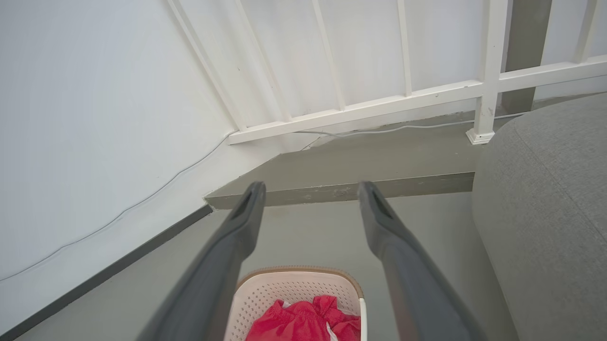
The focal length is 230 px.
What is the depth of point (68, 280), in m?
0.785
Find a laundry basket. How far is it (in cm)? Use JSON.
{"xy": [294, 284], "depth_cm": 49.8}
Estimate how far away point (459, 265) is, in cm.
49.6
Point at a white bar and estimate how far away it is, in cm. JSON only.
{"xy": [464, 90], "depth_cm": 60.9}
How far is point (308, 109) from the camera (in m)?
0.995
